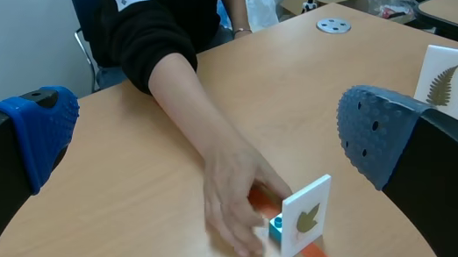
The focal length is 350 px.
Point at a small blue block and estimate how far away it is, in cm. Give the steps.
Pixel: (275, 224)
Edge pixels: (275, 217), (275, 239)
Apparent size = 239 - 217 = 22 px
Actual size ≈ 2.4 cm
Depth = focal length * actual size / apparent size = 350 * 2.4 / 22 = 38.2 cm
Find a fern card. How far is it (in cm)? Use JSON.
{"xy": [438, 82], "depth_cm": 50.8}
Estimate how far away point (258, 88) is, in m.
0.62
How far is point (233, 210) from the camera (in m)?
0.36
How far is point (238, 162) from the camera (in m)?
0.40
